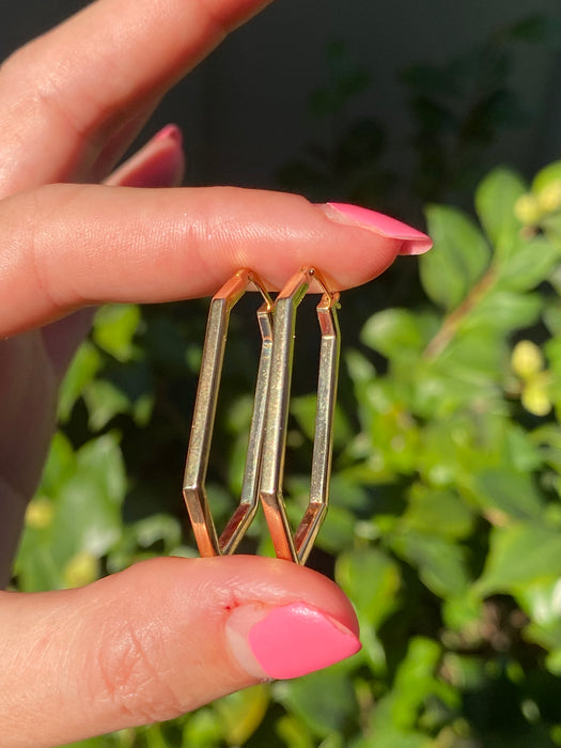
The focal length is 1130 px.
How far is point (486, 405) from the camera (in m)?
0.198
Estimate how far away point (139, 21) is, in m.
0.195
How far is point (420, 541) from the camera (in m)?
0.188
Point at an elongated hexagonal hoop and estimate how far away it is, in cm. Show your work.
Location: (281, 417)
Edge pixels: (292, 560), (307, 267)
Size in pixels = sqrt((307 - 292)^2 + (560 - 267)^2) = 293 px
True size: about 3.7 cm
Depth = focal length * true size / size in pixels = 1130 * 3.7 / 293 = 14.3 cm
